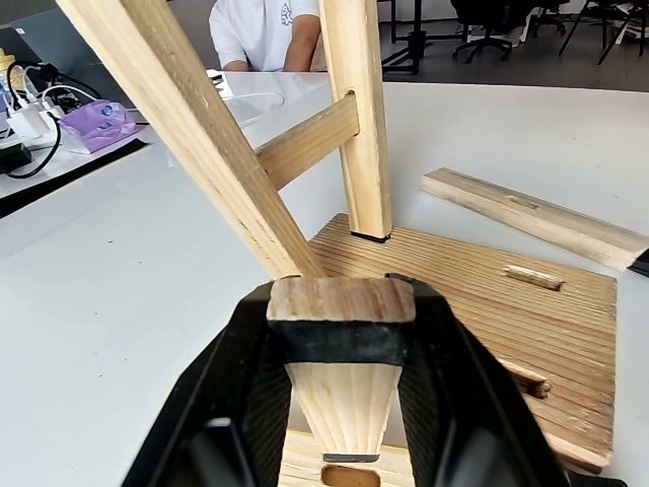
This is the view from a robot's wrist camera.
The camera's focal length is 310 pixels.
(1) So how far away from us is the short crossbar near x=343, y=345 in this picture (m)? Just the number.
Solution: 0.069
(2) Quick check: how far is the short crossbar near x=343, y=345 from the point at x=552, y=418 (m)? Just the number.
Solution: 0.157
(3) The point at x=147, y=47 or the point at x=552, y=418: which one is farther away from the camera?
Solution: point at x=552, y=418
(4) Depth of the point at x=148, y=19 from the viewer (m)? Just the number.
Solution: 0.104
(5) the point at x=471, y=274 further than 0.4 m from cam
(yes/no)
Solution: No.
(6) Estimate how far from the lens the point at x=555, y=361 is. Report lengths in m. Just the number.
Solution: 0.183
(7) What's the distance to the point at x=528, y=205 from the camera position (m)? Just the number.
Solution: 0.294
